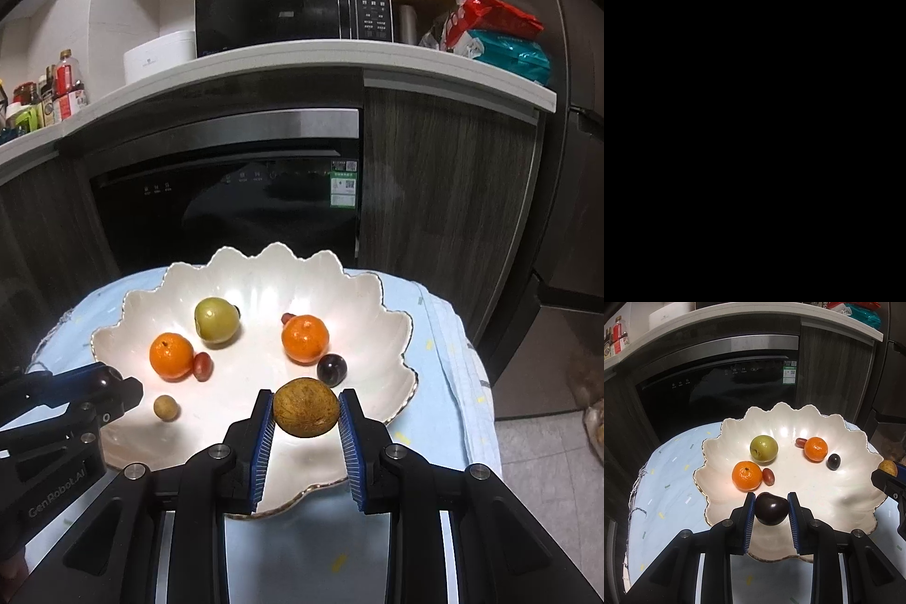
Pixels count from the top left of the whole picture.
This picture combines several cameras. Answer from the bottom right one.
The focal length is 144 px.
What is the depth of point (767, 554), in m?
0.114
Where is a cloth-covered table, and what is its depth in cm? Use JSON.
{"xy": [663, 487], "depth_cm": 22.0}
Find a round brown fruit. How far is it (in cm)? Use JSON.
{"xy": [888, 467], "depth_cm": 10.7}
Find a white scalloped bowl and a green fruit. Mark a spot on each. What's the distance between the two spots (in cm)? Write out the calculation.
White scalloped bowl: pixel (854, 446), depth ≈ 23.4 cm
Green fruit: pixel (764, 448), depth ≈ 22.9 cm
Offset in the image plane ≈ 16.6 cm
Depth offset = 23.4 − 22.9 = 0.5 cm
Straight-line distance = √(offset in the image plane² + depth offset²) = √(16.6² + 0.5²) = 16.6 cm
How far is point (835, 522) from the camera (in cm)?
17.1
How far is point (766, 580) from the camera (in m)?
0.135
